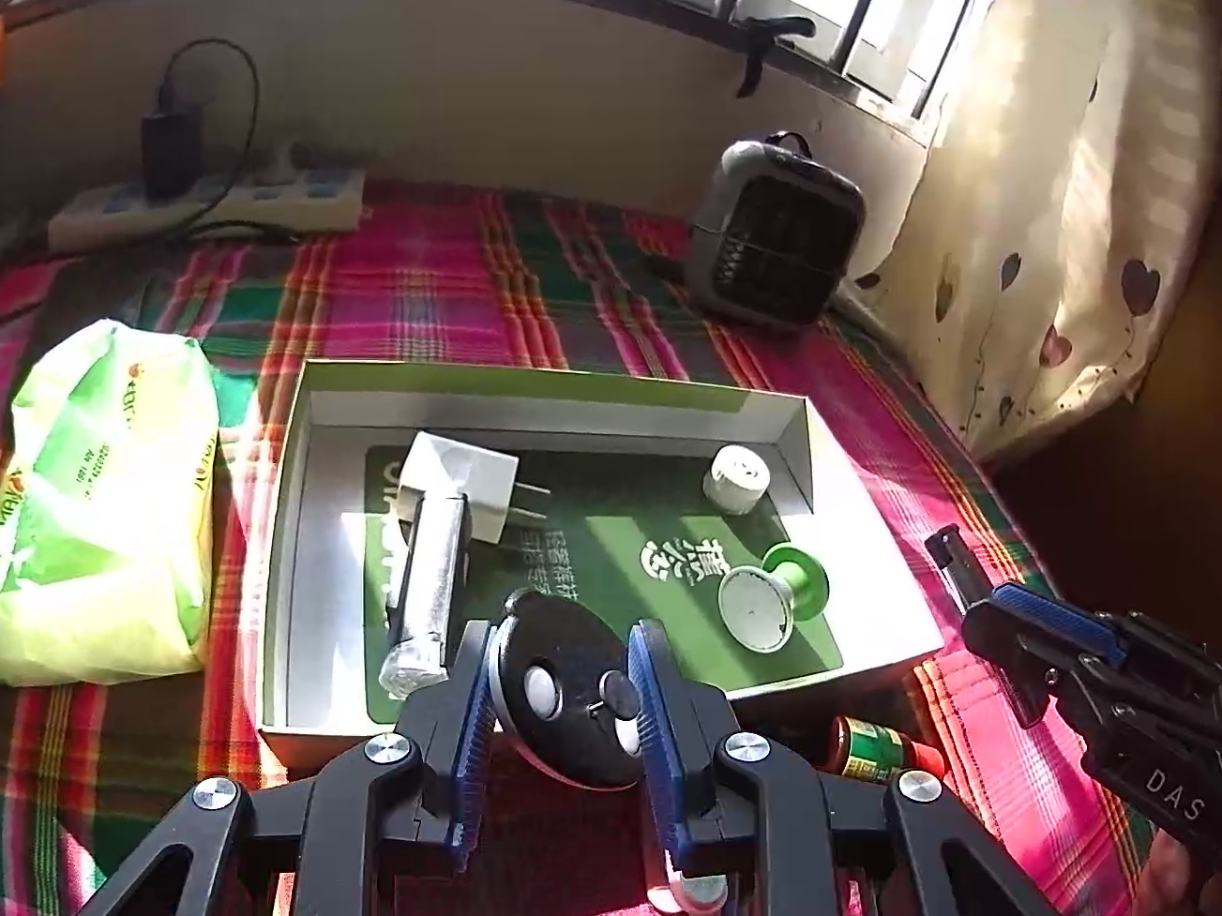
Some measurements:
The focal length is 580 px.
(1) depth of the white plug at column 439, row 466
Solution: Depth: 20.7 cm.
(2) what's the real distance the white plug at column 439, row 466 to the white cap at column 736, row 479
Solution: Around 12.8 cm.
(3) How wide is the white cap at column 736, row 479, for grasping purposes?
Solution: About 2.8 cm.
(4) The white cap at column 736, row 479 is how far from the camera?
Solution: The camera is 24.7 cm from the white cap at column 736, row 479.
